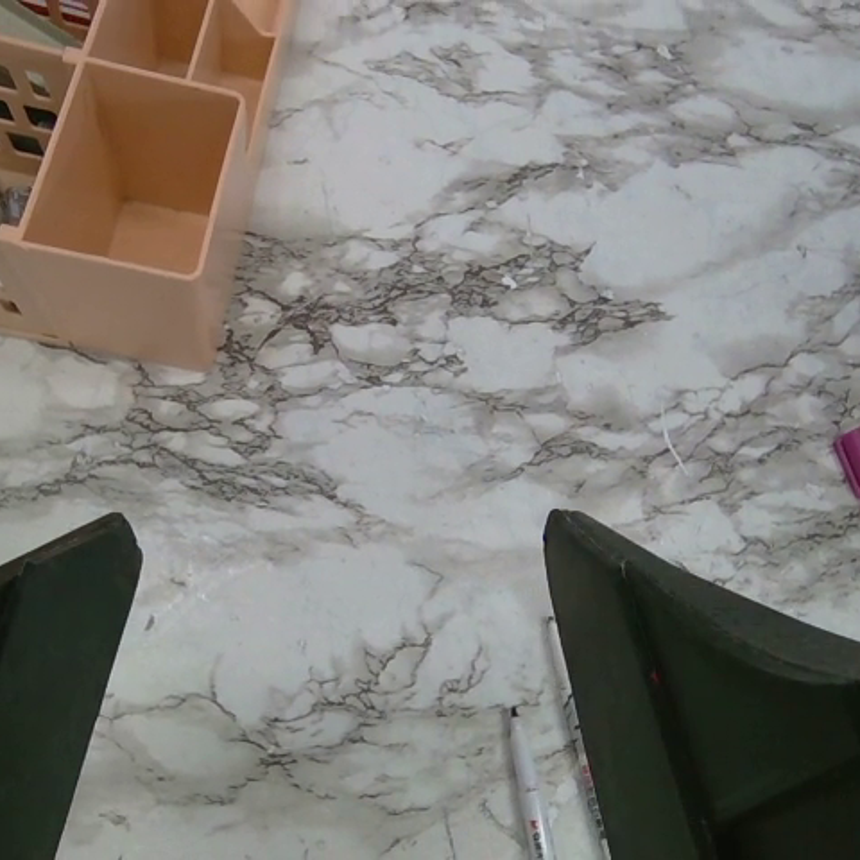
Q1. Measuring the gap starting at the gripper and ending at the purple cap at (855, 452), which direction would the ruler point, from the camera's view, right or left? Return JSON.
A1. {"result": "right"}

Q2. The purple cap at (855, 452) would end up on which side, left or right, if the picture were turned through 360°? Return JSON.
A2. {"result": "right"}

